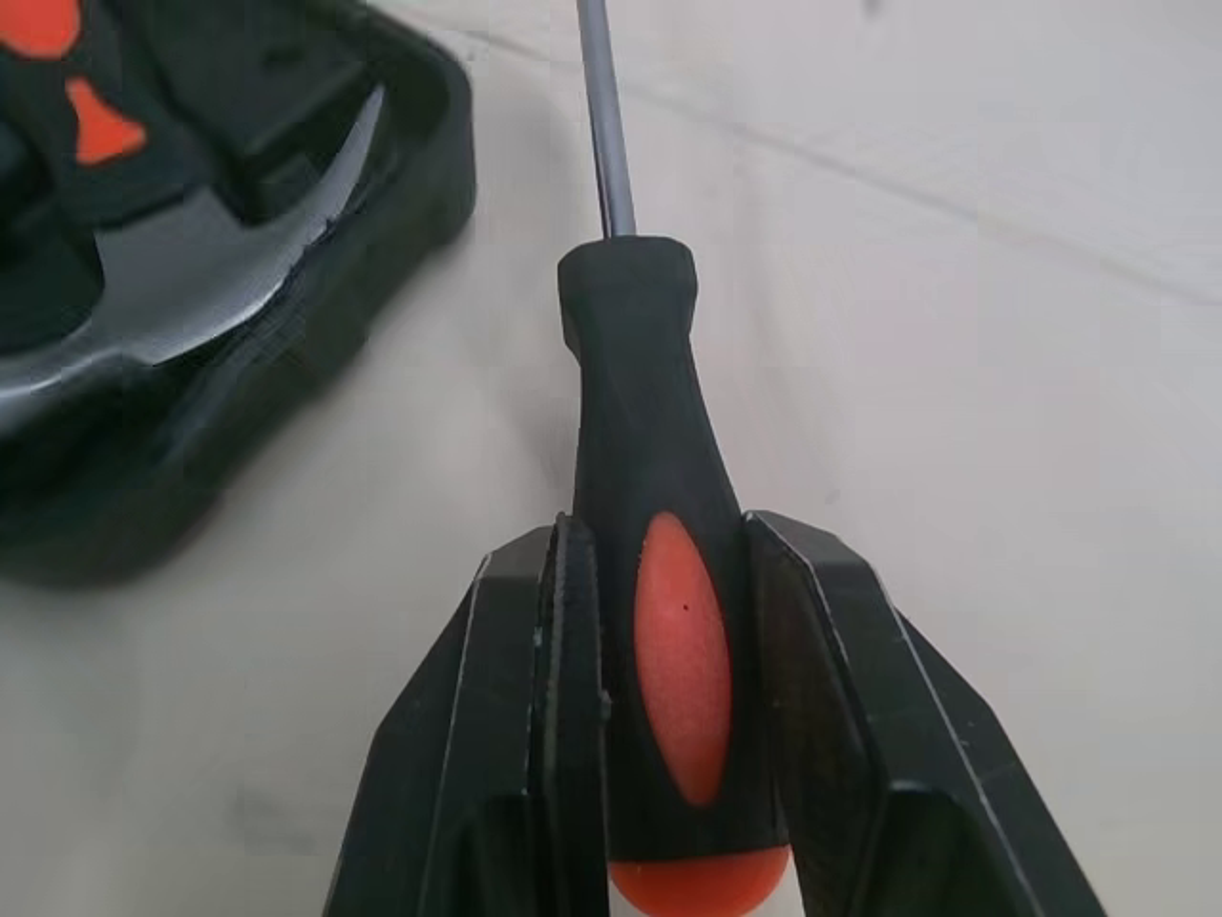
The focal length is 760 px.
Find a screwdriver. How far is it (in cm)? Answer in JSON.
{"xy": [694, 816], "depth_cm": 7.9}
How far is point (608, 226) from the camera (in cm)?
12.6
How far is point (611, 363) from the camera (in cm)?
10.1
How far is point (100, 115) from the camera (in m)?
0.143
